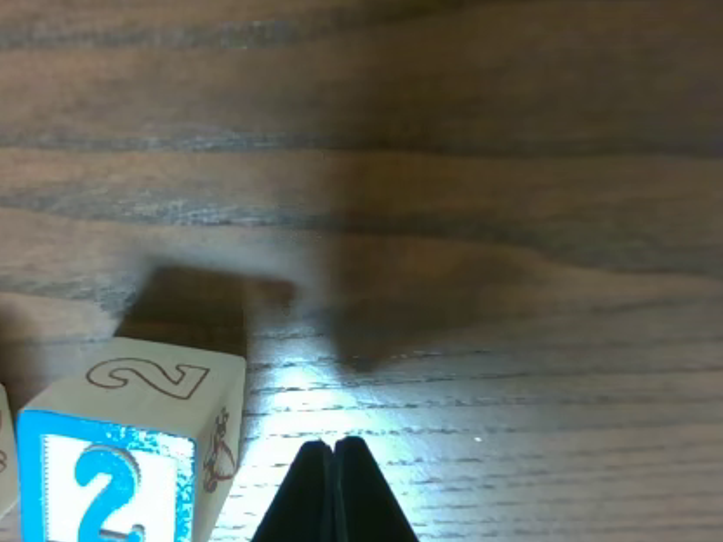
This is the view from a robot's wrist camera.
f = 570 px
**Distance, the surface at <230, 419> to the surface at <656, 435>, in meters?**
I get 0.082 m.

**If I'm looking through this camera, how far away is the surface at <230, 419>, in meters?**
It's roughly 0.103 m from the lens.

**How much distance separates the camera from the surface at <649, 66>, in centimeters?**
Around 9.5 cm.

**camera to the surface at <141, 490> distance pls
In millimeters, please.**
About 87 mm.

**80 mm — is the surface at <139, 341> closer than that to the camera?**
nope

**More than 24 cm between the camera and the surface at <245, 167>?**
nope

